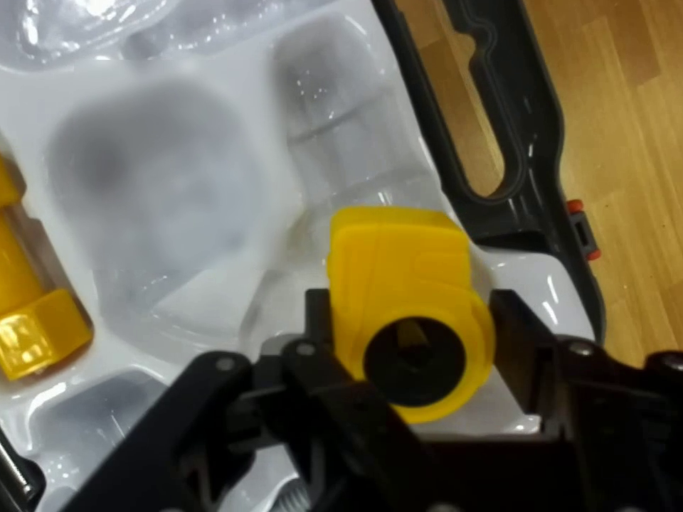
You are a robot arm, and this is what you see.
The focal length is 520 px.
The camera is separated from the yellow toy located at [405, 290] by 0.158 m.
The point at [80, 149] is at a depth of 0.161 m.
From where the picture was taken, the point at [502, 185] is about 0.199 m away.
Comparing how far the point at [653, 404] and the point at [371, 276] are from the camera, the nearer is the point at [653, 404].
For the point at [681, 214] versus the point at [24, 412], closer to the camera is the point at [24, 412].
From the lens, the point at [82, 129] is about 0.156 m away.
